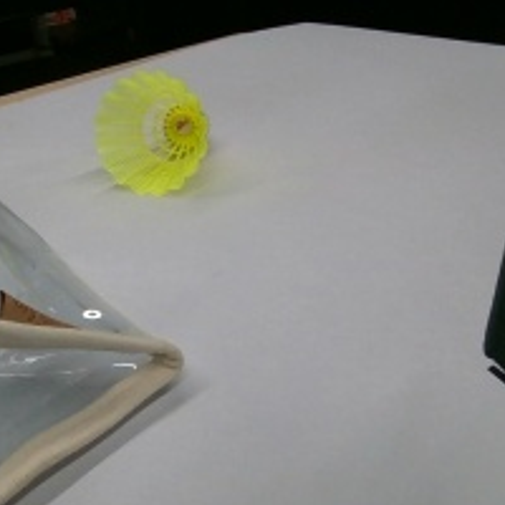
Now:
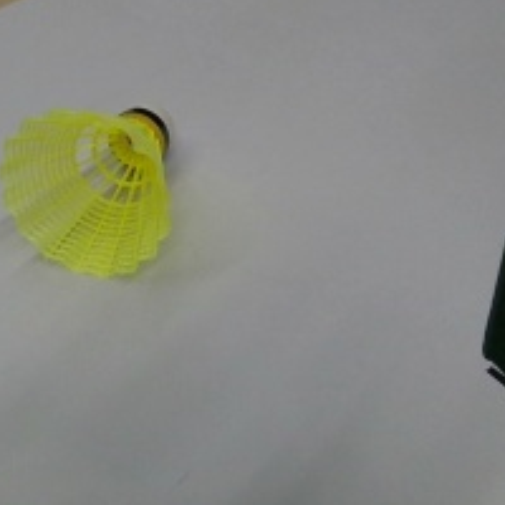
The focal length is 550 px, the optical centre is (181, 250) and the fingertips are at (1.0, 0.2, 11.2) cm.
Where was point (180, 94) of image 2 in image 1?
[217, 115]
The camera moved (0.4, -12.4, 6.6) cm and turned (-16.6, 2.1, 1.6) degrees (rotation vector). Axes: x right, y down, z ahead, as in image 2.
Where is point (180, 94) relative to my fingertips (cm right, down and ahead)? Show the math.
In image 1: (217, 115)
Lens distortion: small
Without the rotation = (217, 115) rotated by (16.6, -2.1, -1.6) degrees = (193, -73)
Shift in y = -73 - 94 = -167 px
Pixels from centre = -73 - 250 = -323 px
Depth = (focal length * move down - pixels from centre * move ahead) / shift = (550 * (-12.4) - (-323) * 6.6) / (-167) = (-6820 - (-2131.8)) / (-167) = -4688.2 / (-167) = 28.1 cm
Right of the camera = (x - centre x) * depth / focal length = (180 - 181) * 28.1 / 550 = -0.1 cm
Down from the camera = (y - centre y) * depth / focal length = (94 - 250) * 28.1 / 550 = -8.0 cm
Offset = (right, down, depth) - fingertips = (-0.1, -8.0, 28.1) - (1.0, 0.2, 11.2) = (-1.1, -8.2, 16.9) cm
Is that point where the fingertips would close? no
